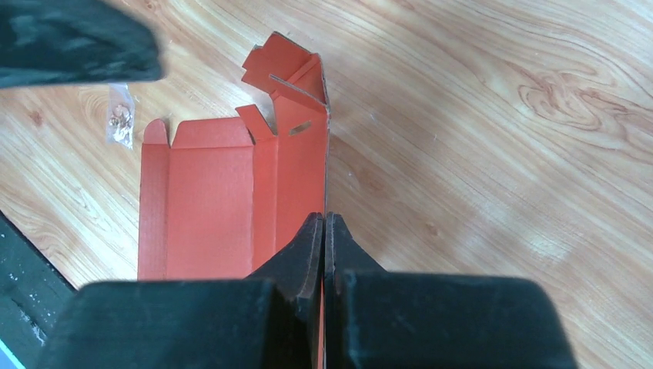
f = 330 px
Find the real distance, not the image one, between the surface at (x=250, y=191) and the surface at (x=505, y=154).
Answer:
17.0 cm
distance camera the surface at (x=213, y=328)
Answer:
3.1 cm
distance camera the surface at (x=77, y=191)
Answer:
30.8 cm
which one closer to camera, the surface at (x=554, y=207) or the surface at (x=98, y=160)?
Answer:
The surface at (x=554, y=207)
Depth reading at the surface at (x=505, y=154)?
Answer:
19.4 cm
Tell me which of the surface at (x=250, y=191) and the surface at (x=610, y=157) sits nearer to the lens.
Answer:
The surface at (x=610, y=157)
